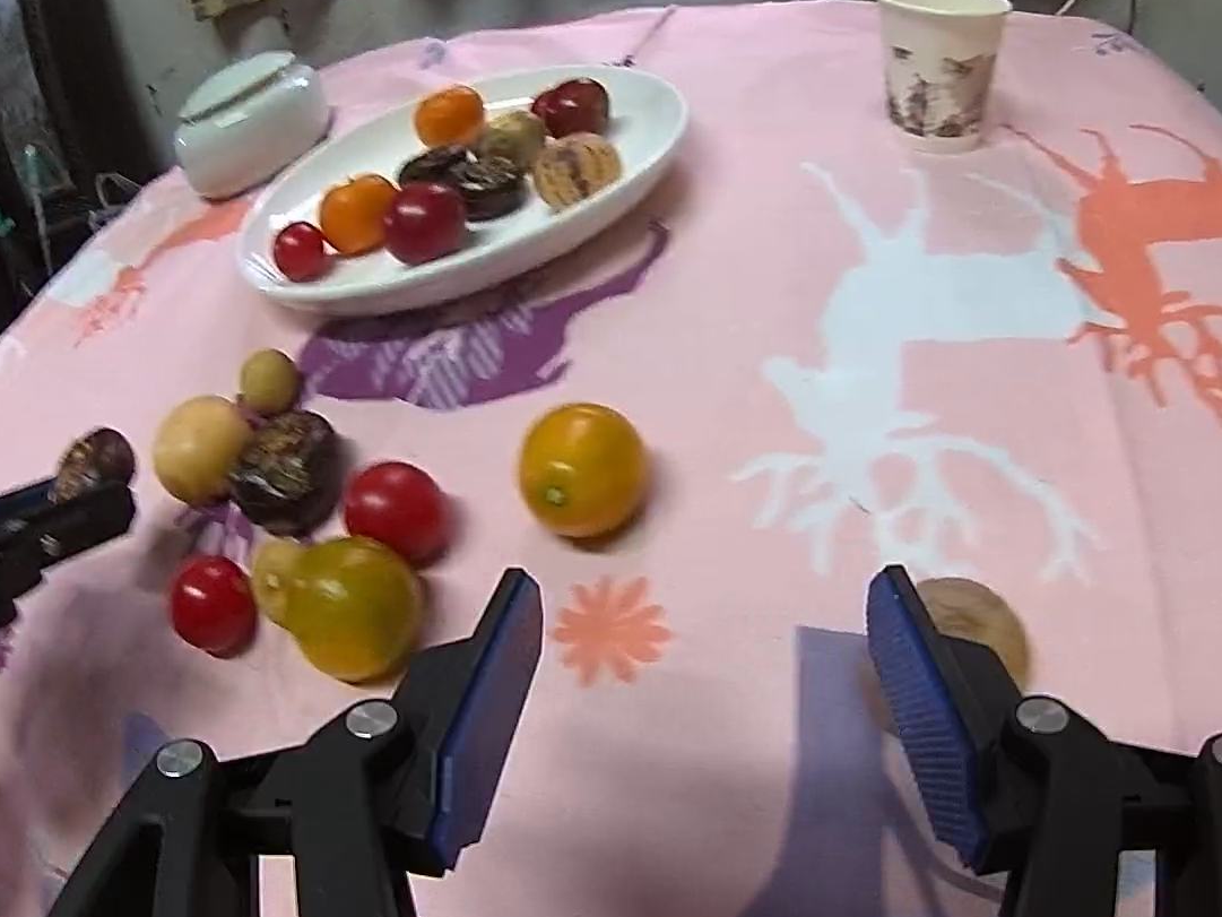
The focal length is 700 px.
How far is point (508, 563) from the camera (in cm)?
19.7
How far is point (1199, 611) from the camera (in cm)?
15.3
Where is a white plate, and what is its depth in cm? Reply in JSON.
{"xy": [533, 236], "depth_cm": 25.9}
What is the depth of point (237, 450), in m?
0.22
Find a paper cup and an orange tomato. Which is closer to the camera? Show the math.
Paper cup: pixel (941, 32), depth: about 28.6 cm
Orange tomato: pixel (582, 466), depth: about 18.2 cm
Compare the depths: 18.2 < 28.6
Closer to the camera: orange tomato
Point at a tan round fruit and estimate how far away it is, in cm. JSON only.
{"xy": [199, 440], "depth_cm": 21.1}
